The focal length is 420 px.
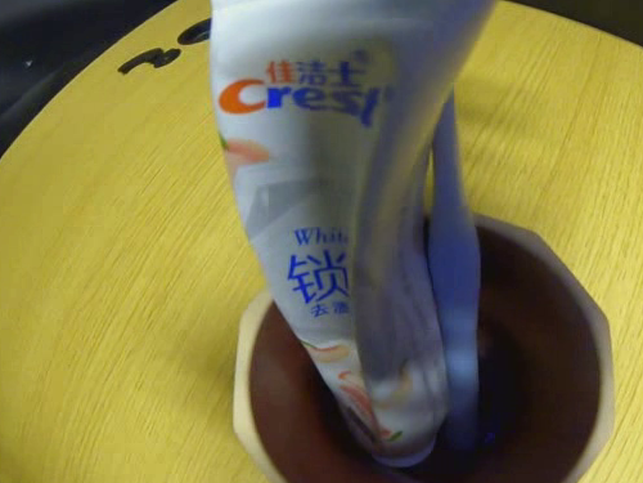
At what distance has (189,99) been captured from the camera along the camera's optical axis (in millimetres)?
305

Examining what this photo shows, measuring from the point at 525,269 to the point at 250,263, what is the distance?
163 mm

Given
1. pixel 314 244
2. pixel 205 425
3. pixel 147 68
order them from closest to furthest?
pixel 314 244 → pixel 205 425 → pixel 147 68

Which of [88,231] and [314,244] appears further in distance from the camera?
[88,231]

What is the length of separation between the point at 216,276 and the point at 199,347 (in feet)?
0.147

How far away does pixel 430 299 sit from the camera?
85mm

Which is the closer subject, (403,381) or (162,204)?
(403,381)

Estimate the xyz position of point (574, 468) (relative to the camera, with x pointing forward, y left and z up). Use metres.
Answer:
(0.057, -0.047, -0.049)

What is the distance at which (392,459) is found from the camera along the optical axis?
97 mm

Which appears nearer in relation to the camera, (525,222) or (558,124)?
(525,222)

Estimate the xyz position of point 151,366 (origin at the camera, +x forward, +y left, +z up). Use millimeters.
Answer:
(213, 101, -75)

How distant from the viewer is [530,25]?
0.281m

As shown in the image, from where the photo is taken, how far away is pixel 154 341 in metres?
0.219

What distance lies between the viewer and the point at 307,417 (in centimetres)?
9.4

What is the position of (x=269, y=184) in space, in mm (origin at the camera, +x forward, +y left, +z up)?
(63, 8, 10)

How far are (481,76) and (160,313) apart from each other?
0.271m

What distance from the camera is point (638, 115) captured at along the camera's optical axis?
223mm

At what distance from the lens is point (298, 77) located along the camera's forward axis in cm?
5.3

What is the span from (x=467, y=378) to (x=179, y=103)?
12.30 inches

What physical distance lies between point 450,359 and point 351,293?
3.6 centimetres

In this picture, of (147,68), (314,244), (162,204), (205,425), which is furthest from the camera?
(147,68)

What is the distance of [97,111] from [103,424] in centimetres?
30.5

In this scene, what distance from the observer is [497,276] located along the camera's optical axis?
9.5cm
